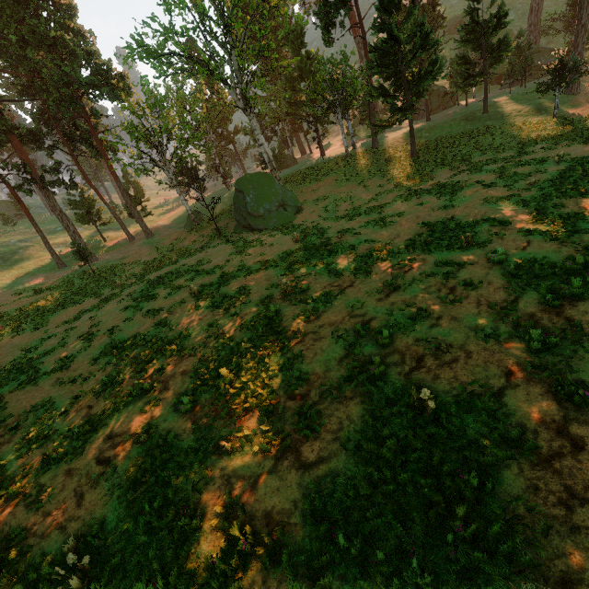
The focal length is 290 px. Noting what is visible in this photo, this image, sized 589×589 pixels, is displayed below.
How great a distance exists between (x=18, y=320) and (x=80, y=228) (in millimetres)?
37416

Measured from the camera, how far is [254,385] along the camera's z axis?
31.5ft

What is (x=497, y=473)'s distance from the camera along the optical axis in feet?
18.3

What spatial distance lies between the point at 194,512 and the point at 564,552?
6.70 meters

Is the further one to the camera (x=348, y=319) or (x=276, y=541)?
(x=348, y=319)

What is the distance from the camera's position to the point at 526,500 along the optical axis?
5086 mm

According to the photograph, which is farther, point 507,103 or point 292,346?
point 507,103

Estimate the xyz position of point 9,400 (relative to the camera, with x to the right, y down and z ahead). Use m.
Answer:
(-12.91, 4.82, 13.34)

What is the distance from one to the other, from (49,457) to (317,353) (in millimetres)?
9096

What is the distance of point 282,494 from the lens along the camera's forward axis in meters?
6.49

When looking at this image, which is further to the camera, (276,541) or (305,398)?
(305,398)

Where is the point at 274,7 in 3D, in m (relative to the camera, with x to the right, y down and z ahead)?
(-2.06, -29.80, 30.61)

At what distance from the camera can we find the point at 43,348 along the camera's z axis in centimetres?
1780

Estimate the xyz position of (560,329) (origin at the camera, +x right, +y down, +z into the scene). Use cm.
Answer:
(724, 97, 803)

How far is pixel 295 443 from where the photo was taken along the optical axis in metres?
7.49

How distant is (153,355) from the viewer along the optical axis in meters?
13.2

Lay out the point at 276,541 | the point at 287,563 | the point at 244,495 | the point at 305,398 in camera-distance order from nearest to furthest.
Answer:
the point at 287,563 < the point at 276,541 < the point at 244,495 < the point at 305,398

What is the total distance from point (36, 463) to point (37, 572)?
4.04 metres

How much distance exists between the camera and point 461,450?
616 cm

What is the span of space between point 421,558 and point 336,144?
192 feet

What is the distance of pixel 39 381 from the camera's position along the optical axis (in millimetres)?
14133

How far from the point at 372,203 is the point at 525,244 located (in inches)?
561

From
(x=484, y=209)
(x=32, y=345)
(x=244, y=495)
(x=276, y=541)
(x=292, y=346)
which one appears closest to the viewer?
(x=276, y=541)
